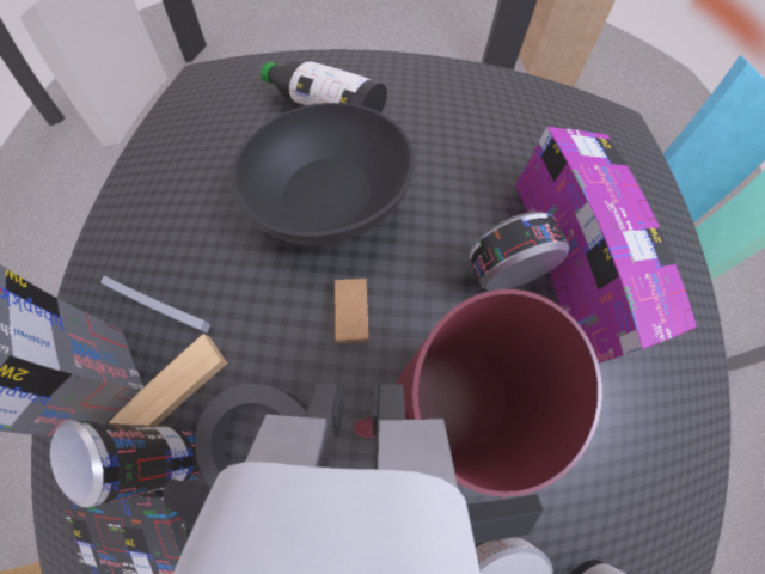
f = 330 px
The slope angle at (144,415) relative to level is 0 deg.
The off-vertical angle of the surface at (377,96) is 0 deg.
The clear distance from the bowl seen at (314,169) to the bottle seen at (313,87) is 0.7 cm.
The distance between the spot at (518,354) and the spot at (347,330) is 13.5 cm.
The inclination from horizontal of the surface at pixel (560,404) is 90 deg.
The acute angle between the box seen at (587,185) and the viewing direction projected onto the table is 13 deg.
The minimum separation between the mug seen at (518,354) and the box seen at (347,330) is 3.7 cm.
